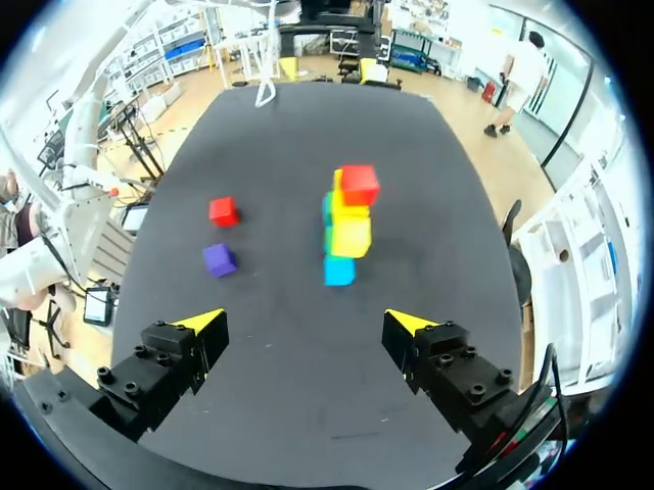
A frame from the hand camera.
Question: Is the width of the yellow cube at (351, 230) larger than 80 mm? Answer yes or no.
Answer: No

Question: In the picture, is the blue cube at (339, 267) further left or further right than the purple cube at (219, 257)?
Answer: right

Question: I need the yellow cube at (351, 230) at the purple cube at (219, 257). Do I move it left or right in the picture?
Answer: left

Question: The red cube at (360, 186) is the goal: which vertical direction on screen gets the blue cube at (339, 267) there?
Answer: up

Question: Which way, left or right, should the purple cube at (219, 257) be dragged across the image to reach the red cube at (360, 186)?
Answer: right

